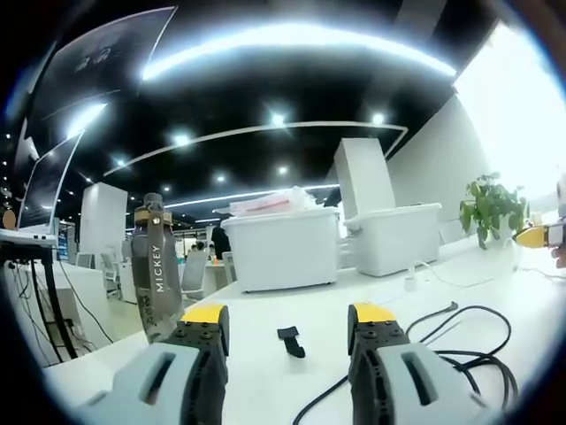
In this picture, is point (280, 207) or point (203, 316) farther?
point (280, 207)

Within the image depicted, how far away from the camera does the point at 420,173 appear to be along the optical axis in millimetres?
2851

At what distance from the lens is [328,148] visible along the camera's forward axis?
12.011ft

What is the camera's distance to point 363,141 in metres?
3.014

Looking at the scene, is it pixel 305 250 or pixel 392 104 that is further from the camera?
pixel 392 104

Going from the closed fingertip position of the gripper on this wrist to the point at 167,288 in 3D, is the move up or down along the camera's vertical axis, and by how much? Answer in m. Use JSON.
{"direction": "down", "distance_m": 0.030}

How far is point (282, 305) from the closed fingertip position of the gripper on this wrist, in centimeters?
39.9

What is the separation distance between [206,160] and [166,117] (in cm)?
151.2

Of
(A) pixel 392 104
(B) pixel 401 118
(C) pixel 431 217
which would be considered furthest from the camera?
(B) pixel 401 118

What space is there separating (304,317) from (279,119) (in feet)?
9.499

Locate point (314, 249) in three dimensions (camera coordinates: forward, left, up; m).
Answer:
(0.643, -0.089, -0.117)

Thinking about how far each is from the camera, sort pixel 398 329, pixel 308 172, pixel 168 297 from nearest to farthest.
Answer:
1. pixel 398 329
2. pixel 168 297
3. pixel 308 172

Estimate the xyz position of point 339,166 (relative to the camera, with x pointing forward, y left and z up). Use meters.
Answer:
(3.434, -0.967, 0.944)

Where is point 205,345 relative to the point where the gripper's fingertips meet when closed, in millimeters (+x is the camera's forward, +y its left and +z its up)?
(-64, 33, -5)

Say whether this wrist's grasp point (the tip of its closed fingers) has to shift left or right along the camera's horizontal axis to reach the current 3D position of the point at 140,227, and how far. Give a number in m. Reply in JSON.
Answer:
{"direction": "left", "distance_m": 0.191}

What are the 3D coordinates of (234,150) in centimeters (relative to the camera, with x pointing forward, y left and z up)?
(349.0, 109.3, 130.4)

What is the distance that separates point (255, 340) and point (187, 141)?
10.633 ft

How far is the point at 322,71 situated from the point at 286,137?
1.566 metres

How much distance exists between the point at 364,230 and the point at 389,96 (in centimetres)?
268.1

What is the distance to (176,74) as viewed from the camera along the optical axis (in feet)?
4.997

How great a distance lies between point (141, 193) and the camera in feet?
13.548

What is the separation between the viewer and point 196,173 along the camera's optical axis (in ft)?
13.266

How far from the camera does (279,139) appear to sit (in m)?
3.315

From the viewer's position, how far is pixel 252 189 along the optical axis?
5106mm

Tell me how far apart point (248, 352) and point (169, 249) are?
7.46 inches

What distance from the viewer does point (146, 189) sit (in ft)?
13.381

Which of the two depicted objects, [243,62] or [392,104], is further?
[392,104]
